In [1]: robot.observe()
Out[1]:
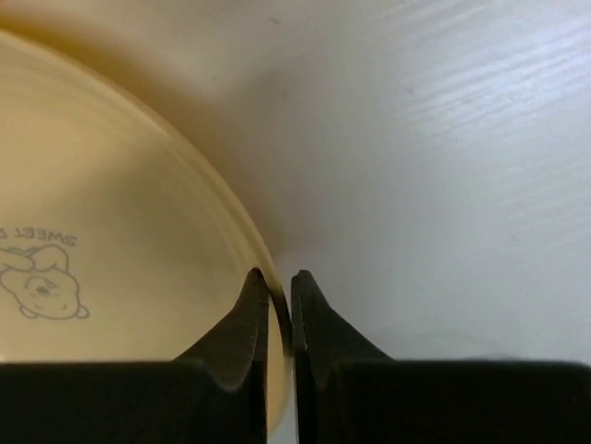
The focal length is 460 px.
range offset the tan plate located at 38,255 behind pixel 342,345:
0.077 meters
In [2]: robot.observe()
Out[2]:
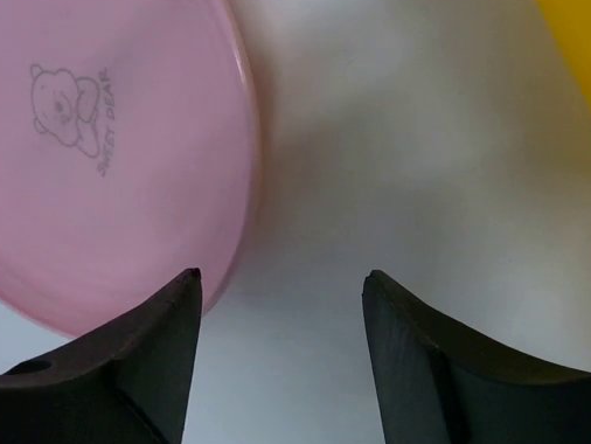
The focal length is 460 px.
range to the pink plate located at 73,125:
0.187 meters
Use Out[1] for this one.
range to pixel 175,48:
0.125 meters
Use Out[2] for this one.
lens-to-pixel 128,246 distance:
0.202 meters
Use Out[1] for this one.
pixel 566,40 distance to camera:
0.117 meters
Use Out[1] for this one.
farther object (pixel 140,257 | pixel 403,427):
pixel 140,257
